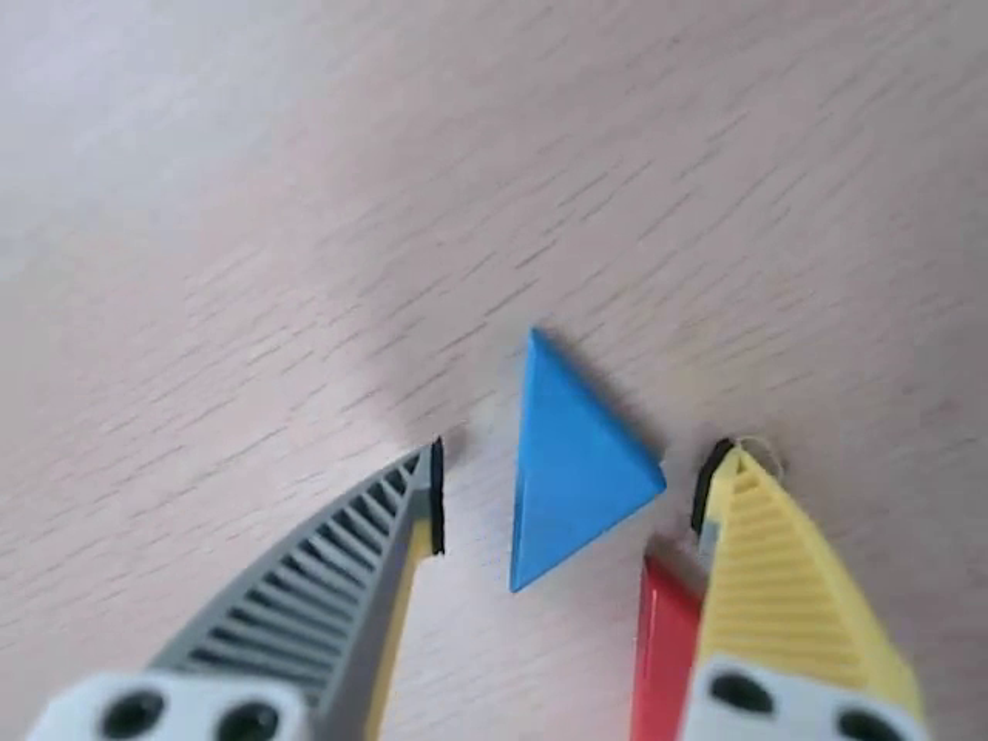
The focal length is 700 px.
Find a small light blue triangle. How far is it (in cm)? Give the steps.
Position in the image: (564, 440)
Edges: (516, 459), (661, 469)
Size in the image = sqrt((661 - 516)**2 + (469 - 459)**2) = 145 px
Actual size ~ 2.3 cm
Depth = focal length * actual size / size in the image = 700 * 2.3 / 145 = 11.1 cm
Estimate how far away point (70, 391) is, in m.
0.117
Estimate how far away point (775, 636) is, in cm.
8.1
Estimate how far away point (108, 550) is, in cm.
12.8
